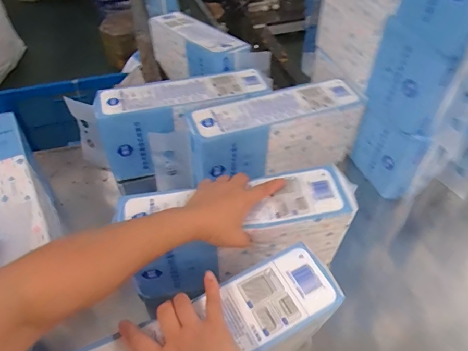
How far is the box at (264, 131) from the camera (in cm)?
71.3
